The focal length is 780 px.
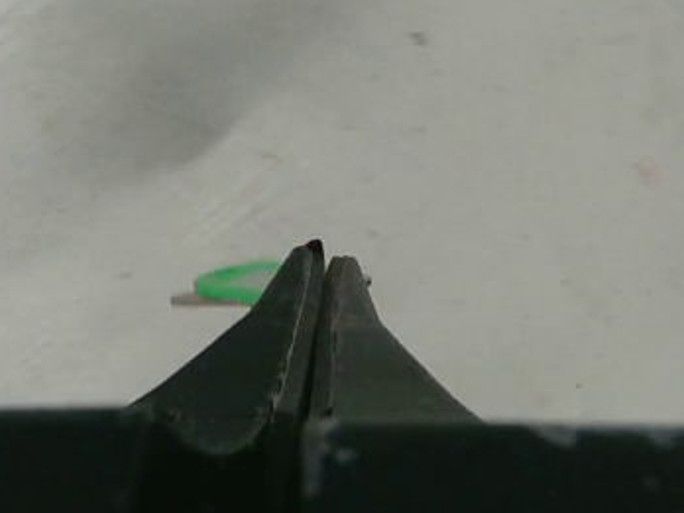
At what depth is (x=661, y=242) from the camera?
1.015ft

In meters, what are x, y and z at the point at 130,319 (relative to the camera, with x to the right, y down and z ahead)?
(-0.069, 0.020, 0.257)

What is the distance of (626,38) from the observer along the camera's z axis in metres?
0.273

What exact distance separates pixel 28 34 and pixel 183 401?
175 mm

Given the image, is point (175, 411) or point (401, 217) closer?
point (175, 411)

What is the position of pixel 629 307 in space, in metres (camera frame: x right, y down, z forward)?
(0.117, 0.021, 0.316)

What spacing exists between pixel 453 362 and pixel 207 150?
0.125 metres

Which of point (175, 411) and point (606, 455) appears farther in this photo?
point (175, 411)

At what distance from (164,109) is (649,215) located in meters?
0.191

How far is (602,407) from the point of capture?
330 millimetres

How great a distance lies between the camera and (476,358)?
0.302 m

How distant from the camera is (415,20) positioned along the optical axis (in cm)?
24.9

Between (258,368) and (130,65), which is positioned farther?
(130,65)

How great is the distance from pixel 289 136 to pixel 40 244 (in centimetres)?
8.5

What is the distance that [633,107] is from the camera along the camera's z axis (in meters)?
0.284

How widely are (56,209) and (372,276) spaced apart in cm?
10.8

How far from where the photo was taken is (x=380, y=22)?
0.246 metres

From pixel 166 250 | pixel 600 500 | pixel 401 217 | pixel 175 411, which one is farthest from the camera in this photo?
pixel 401 217

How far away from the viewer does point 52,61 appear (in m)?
0.223

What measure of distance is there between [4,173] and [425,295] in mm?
148

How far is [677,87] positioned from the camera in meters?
0.287

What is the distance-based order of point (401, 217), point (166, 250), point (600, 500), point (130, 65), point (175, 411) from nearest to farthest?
1. point (600, 500)
2. point (175, 411)
3. point (130, 65)
4. point (166, 250)
5. point (401, 217)

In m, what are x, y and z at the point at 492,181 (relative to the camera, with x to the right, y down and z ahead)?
(0.054, -0.027, 0.278)
